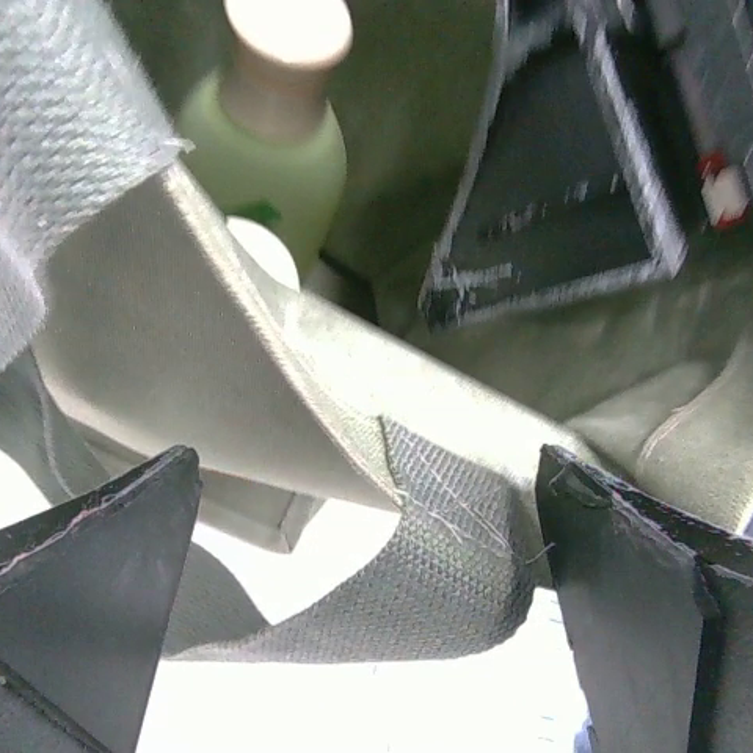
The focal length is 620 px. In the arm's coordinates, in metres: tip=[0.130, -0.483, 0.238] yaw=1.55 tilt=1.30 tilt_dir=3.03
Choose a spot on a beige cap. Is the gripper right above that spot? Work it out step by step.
Beige cap: at (287, 38)
Spot straight below the gripper: (258, 559)
Gap right in the picture ~ -0.027 m (as if seen from straight overhead; perspective puts the point's pixel right of the landing spot)
Gap up in the picture ~ 0.156 m
Picture right, in the arm's axes = (cos(yaw), sin(yaw)) = (cos(1.55), sin(1.55)) = (0.021, 1.000)
Picture up, in the arm's axes = (-sin(yaw), cos(yaw)) = (-1.000, 0.021)
Move = gap right * picture right + gap up * picture up = -0.027 * (0.021, 1.000) + 0.156 * (-1.000, 0.021) = (-0.157, -0.024) m
New position = tip + move = (0.130, -0.483) + (-0.157, -0.024) = (-0.027, -0.507) m
Distance to move = sqrt((-0.157)**2 + (-0.024)**2) = 0.159 m
Lined up (within 0.02 m)? 0.159 >= 0.02, so no
